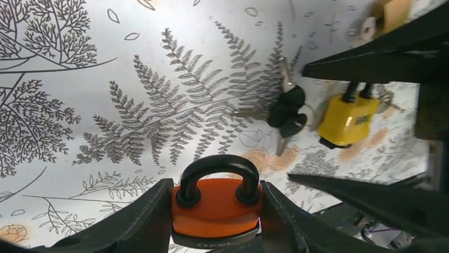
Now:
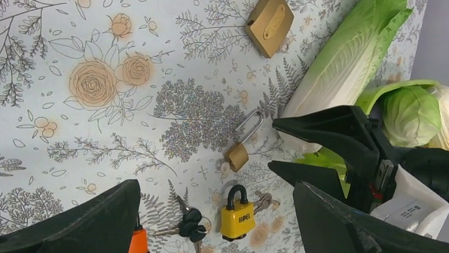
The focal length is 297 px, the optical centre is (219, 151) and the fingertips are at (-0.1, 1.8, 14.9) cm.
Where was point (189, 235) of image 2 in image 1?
[281, 125]
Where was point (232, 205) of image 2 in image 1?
[352, 96]
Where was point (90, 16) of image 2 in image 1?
out of view
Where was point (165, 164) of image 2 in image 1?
out of view
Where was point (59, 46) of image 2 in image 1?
out of view
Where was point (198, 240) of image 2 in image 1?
[288, 136]
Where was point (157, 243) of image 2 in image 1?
[231, 128]
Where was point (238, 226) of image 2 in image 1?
[351, 130]
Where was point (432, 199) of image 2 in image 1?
out of view
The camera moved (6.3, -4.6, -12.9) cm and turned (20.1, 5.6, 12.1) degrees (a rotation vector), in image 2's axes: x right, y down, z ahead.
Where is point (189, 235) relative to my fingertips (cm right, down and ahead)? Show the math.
Match in image 1: (281, 125)
Lens distortion: small
Corrected for the turn = (281, 125) rotated by (-20.1, -5.6, -12.1) degrees = (257, 220)
Shift in x = 257 - 189 = 68 px
Pixels from centre = 257 - 219 = 38 px
Depth = (focal length * move right - pixels from centre * move ahead) / shift = (297 * 6.3 - 38 * (-12.9)) / 68 = (1871.1 - (-490.2)) / 68 = 2361.3 / 68 = 34.7 cm
Right of the camera = (x - centre x) * depth / focal length = (189 - 219) * 34.7 / 297 = -3.5 cm
Down from the camera = (y - centre y) * depth / focal length = (235 - 151) * 34.7 / 297 = 9.8 cm
From the fingertips = (right, down, depth) - fingertips = (-3.5, 9.8, 34.7) - (-0.1, 1.8, 14.9) = (-3.4, 8.0, 19.8) cm
Would closing now pinch that exact spot? no
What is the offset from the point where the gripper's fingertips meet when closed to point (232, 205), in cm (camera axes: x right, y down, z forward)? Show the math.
Match in image 1: (352, 96)
Lens distortion: small
Corrected for the turn = (352, 96) rotated by (-20.1, -5.6, -12.1) degrees = (314, 178)
Shift in x = 314 - 232 = 82 px
Pixels from centre = 314 - 219 = 95 px
Depth = (focal length * move right - pixels from centre * move ahead) / shift = (297 * 6.3 - 95 * (-12.9)) / 82 = (1871.1 - (-1225.5)) / 82 = 3096.6 / 82 = 37.8 cm
Right of the camera = (x - centre x) * depth / focal length = (232 - 219) * 37.8 / 297 = 1.7 cm
Down from the camera = (y - centre y) * depth / focal length = (205 - 151) * 37.8 / 297 = 6.9 cm
From the fingertips = (right, down, depth) - fingertips = (1.7, 6.9, 37.8) - (-0.1, 1.8, 14.9) = (1.8, 5.1, 22.9) cm
Would closing now pinch that exact spot? no
